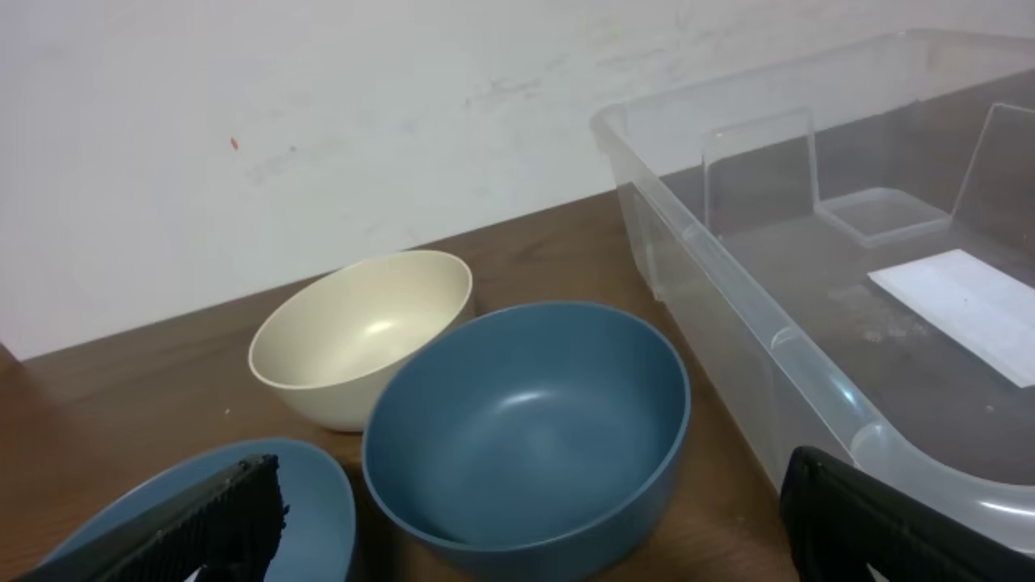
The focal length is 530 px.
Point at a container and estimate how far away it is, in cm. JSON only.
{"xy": [760, 330], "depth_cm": 17.1}
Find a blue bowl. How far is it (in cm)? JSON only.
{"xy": [524, 429], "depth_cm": 33.4}
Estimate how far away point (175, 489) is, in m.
0.279
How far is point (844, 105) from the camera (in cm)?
43.0
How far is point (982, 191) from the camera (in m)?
0.357
